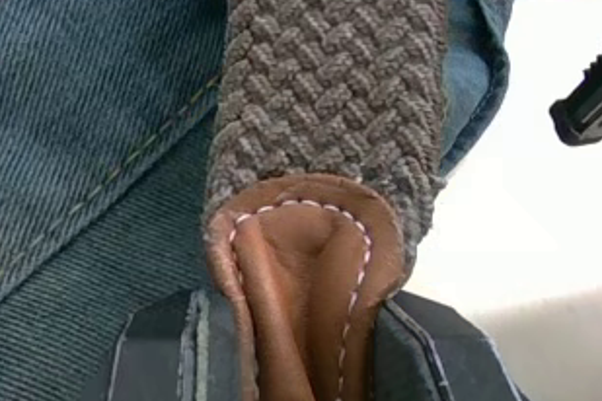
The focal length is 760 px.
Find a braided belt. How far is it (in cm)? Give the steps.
Location: (324, 156)
Opposite edges: (212, 155), (438, 160)
Size in the image = √((438 − 212)² + (160 − 155)²) = 226 px
Physical size ≈ 3.0 cm
Distance from the camera = focal length × physical size ÷ size in the image = 760 × 3.0 ÷ 226 = 10.1 cm
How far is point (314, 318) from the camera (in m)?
0.10
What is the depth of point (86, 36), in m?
0.14
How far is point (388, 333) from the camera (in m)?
0.09
